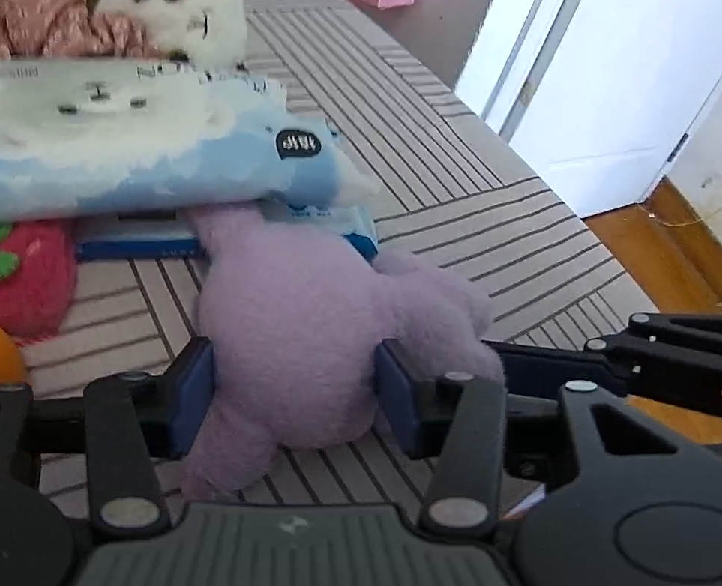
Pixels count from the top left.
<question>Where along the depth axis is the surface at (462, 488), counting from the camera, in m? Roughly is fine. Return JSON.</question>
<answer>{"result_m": 0.07}</answer>
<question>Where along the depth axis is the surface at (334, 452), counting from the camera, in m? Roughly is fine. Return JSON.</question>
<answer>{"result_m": 0.18}</answer>
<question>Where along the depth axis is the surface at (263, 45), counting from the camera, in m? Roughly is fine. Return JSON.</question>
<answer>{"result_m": 0.32}</answer>
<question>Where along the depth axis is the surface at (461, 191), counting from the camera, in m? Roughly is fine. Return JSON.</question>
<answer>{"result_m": 0.28}</answer>
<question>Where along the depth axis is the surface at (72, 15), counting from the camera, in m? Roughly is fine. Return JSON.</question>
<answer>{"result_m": 0.21}</answer>
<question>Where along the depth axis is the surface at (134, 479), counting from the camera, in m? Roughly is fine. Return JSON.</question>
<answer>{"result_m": 0.07}</answer>
